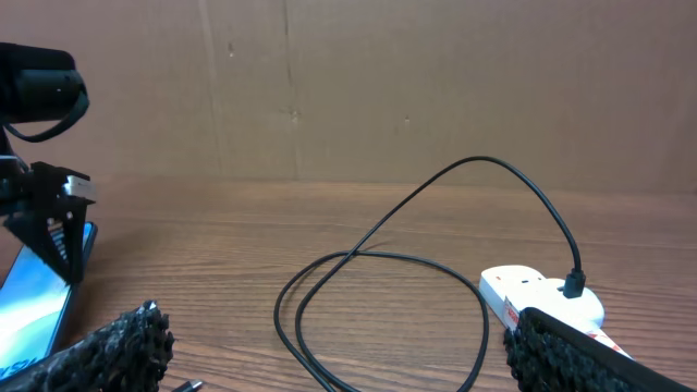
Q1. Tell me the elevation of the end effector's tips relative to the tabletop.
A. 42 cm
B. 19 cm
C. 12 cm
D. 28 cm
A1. B

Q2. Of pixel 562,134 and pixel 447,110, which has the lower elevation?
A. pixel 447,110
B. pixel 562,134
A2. B

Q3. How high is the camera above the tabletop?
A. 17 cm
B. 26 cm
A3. B

